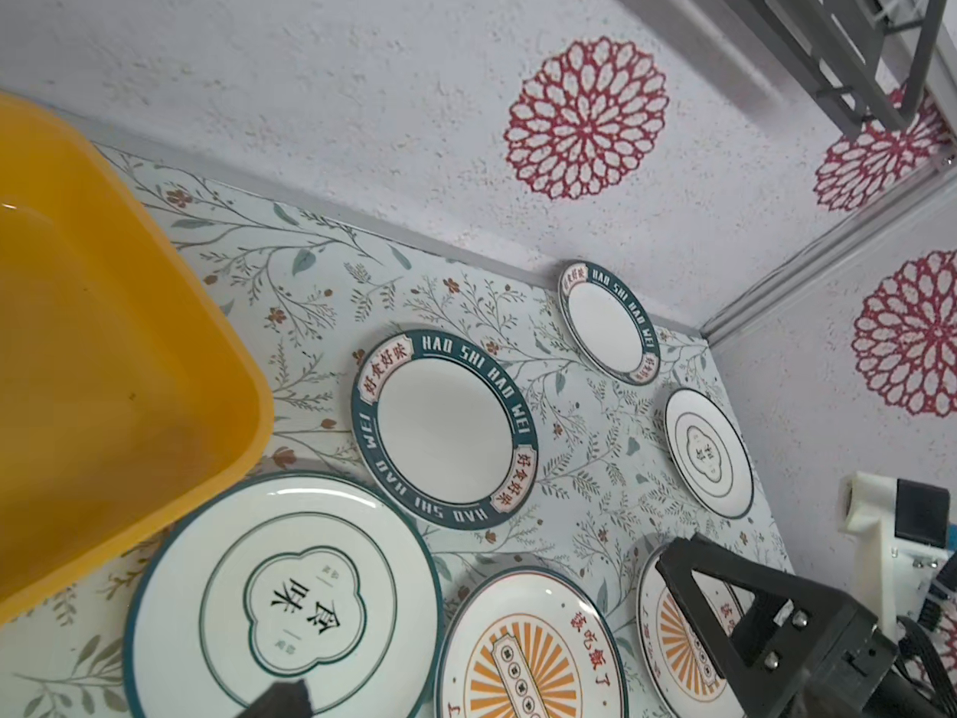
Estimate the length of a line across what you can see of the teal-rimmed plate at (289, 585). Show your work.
Real size ≈ 17.5 cm
Edges: (135, 596), (433, 660)
Size in the image = √((433 - 135)² + (660 - 596)²) = 305 px
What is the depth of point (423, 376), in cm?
46.9
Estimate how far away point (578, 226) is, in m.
0.64
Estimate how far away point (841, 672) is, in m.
0.22
